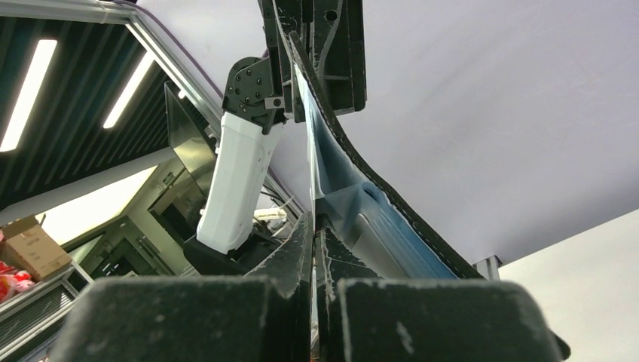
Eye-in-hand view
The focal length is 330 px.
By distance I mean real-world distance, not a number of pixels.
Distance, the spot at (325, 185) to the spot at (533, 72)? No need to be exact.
Somewhere around 53 cm.
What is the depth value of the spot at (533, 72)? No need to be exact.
Maybe 52 cm.
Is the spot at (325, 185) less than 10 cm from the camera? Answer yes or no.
No.
